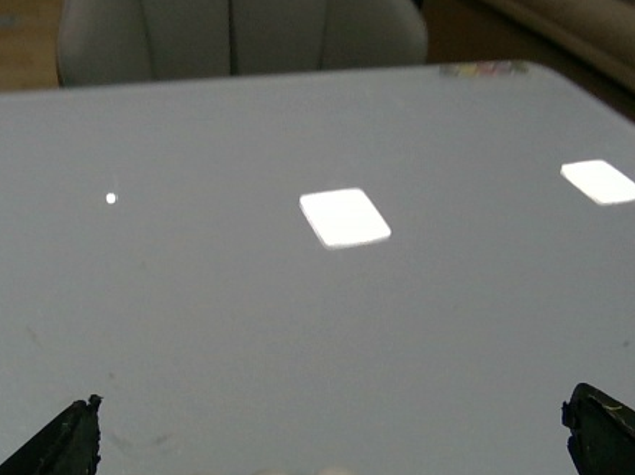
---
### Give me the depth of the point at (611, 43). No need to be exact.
128 cm

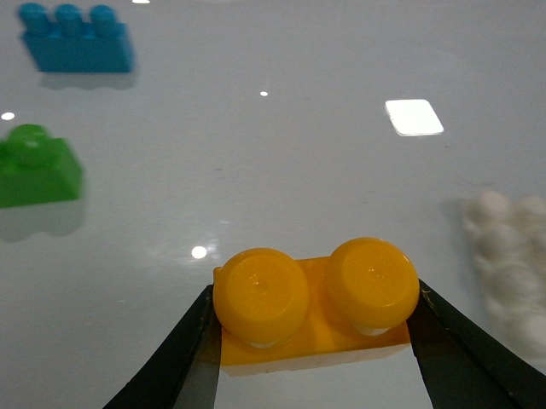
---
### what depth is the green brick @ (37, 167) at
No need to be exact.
23 cm

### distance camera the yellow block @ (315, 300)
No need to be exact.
10 cm

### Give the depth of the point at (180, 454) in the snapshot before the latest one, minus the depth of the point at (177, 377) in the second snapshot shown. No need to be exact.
23 cm

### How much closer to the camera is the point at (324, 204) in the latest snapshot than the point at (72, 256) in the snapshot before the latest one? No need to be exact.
11 cm

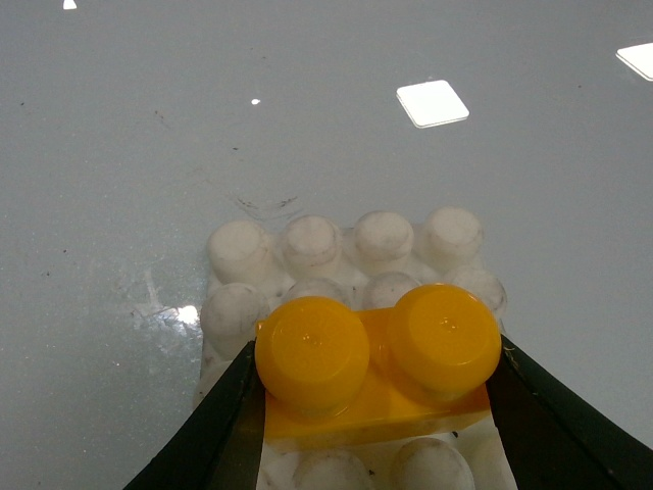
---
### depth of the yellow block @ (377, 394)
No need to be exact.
9 cm

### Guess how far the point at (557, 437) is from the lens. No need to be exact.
7 cm

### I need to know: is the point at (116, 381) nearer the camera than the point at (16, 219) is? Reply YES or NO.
YES

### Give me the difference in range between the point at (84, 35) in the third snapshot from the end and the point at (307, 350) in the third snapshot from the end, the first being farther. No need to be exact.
27 cm

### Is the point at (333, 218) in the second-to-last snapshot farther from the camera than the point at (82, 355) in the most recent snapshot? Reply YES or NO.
YES

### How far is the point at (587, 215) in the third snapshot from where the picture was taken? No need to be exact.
22 cm

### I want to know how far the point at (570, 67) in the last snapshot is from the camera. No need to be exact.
29 cm

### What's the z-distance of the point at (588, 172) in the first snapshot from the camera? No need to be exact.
62 cm

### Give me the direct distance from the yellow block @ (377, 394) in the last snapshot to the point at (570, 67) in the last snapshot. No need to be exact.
31 cm

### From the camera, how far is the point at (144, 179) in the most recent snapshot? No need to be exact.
23 cm

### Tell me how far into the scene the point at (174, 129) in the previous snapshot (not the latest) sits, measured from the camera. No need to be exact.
32 cm

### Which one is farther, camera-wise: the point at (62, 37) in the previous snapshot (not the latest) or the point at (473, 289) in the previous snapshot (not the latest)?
The point at (62, 37) in the previous snapshot (not the latest)

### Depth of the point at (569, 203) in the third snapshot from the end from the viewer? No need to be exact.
56 cm

